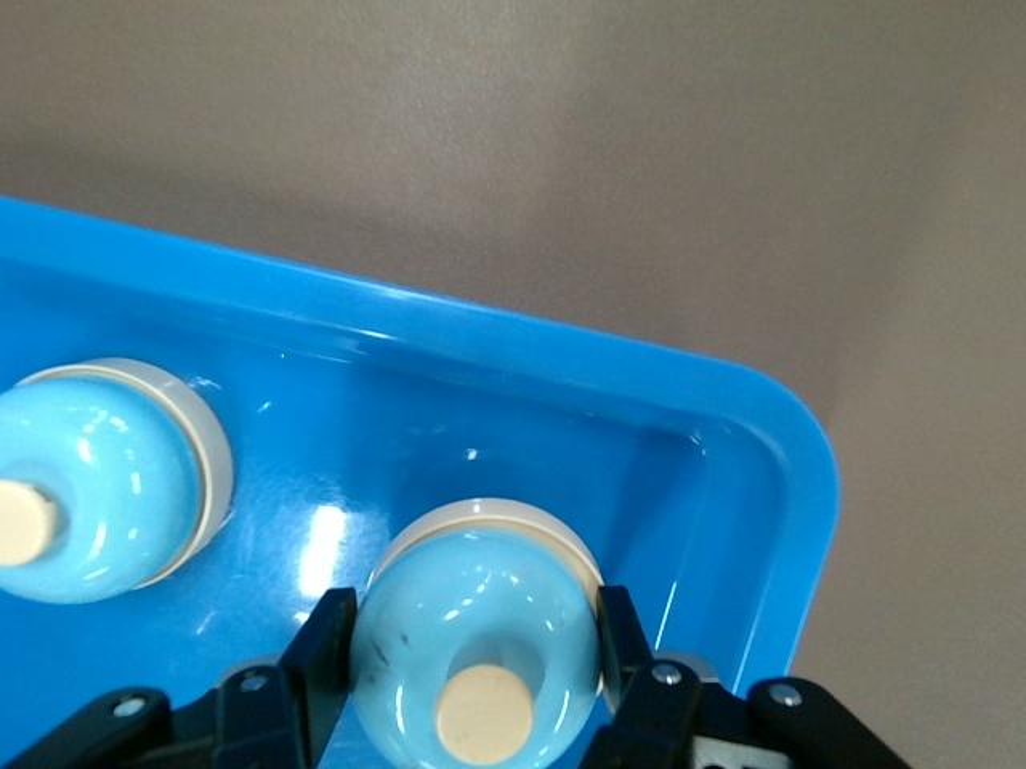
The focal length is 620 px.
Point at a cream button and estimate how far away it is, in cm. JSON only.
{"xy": [26, 511], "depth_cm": 13.6}
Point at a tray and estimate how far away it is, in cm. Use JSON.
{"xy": [375, 404], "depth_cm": 17.7}
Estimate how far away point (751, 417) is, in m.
0.15
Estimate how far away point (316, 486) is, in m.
0.18
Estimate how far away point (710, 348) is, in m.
0.18
